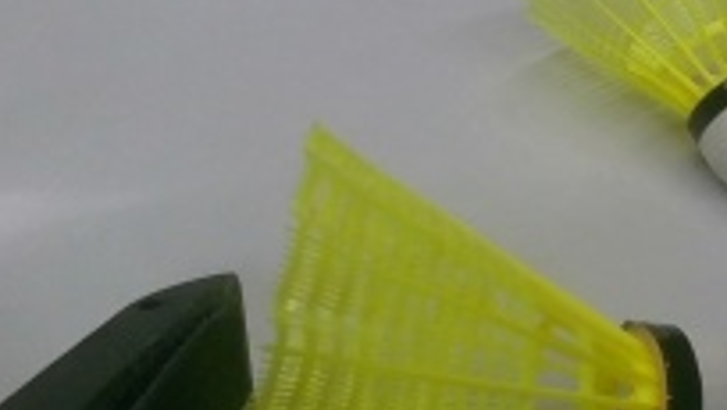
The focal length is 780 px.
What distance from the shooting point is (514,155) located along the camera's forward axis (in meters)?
0.192

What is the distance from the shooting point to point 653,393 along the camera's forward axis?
106 millimetres

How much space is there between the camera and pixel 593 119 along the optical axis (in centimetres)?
20.0

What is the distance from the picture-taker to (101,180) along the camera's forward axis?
0.651ft

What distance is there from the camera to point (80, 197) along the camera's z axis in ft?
0.636

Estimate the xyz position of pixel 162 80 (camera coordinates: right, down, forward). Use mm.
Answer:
(-53, -34, 229)

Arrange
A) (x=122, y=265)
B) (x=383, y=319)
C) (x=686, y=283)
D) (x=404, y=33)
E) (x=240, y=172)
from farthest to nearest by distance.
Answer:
(x=404, y=33) > (x=240, y=172) > (x=122, y=265) > (x=686, y=283) > (x=383, y=319)

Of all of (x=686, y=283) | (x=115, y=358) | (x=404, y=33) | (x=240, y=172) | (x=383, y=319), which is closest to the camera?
(x=115, y=358)

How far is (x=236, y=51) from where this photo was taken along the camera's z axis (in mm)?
237

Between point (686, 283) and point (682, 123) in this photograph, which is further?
point (682, 123)

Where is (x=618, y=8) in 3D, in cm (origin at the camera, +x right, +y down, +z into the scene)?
(6.1, -4.7, 18.1)

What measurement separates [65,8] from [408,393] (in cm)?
20.6

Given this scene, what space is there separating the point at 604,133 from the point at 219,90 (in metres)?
0.104

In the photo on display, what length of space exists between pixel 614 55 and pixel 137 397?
0.150m

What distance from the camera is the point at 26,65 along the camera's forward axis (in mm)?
239

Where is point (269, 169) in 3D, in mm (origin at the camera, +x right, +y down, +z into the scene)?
(-21, -8, 196)

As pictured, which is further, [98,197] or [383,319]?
[98,197]

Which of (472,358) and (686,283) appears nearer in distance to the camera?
(472,358)

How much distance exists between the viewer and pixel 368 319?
101 mm

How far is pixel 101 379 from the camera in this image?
73 mm

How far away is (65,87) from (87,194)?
1.87 inches

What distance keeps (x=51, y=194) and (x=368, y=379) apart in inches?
4.79

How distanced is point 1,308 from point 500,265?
11.1 centimetres
